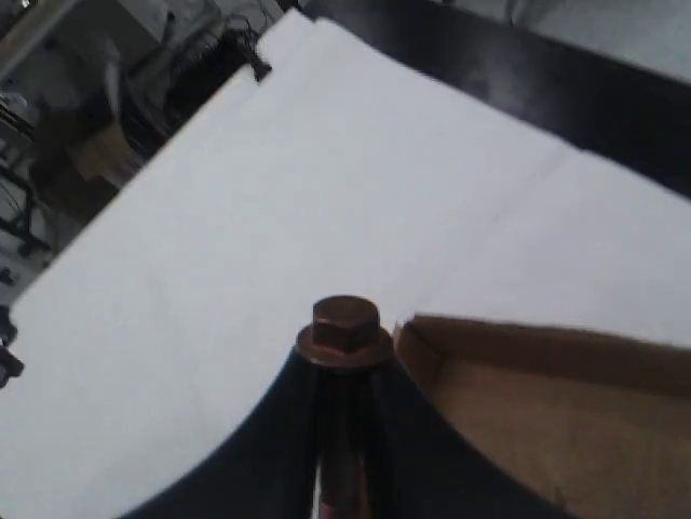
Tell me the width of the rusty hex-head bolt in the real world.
Roughly 0.013m.
